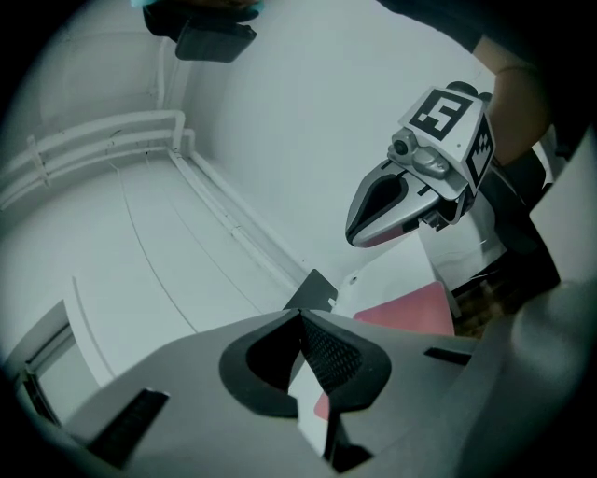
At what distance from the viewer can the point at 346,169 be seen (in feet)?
2.39

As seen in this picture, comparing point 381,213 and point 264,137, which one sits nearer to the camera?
point 381,213

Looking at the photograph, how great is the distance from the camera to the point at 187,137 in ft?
2.84

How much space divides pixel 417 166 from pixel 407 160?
0.60 inches

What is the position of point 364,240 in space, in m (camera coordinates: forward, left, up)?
(0.148, -0.073, -0.001)

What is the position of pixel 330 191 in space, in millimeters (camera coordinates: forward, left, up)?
(811, -191, 288)

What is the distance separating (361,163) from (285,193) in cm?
50.5

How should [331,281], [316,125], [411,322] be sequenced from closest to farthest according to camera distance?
[411,322] < [316,125] < [331,281]

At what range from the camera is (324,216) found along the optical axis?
0.88 metres

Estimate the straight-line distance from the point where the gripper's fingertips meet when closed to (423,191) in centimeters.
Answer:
15.6

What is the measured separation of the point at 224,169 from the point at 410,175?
1.28m

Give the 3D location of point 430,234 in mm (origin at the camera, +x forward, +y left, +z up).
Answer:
(590, -700, 26)

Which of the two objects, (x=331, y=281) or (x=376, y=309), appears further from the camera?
(x=331, y=281)

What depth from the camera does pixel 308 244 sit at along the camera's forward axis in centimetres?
98.1

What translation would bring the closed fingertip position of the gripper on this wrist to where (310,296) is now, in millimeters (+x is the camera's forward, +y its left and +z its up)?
(649, -55, -267)

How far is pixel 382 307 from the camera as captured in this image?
0.47 m

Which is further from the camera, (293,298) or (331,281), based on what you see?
(331,281)

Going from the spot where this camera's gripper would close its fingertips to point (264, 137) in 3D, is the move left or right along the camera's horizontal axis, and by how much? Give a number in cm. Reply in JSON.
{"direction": "left", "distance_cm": 24.7}

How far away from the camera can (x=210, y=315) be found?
1.760 feet

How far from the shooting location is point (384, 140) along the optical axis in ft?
1.92

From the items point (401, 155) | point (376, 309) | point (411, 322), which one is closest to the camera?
point (401, 155)

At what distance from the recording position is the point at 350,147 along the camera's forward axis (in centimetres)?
67.2

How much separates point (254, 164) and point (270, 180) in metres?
0.19

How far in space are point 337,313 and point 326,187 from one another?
0.73 metres

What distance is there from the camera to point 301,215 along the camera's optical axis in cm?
93.2

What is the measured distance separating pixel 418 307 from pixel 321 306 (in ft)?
1.72

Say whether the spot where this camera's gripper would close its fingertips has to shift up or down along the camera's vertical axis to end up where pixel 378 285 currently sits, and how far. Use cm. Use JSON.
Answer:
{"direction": "down", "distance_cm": 17.3}
